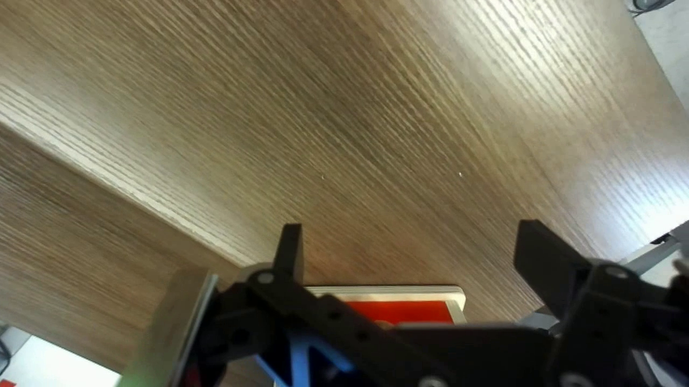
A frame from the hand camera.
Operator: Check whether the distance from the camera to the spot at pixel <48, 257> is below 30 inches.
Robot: Yes.
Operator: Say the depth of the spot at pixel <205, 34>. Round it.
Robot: 21 centimeters.
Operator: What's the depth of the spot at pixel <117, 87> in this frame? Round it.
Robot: 22 centimeters.
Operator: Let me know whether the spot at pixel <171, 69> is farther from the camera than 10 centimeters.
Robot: Yes.
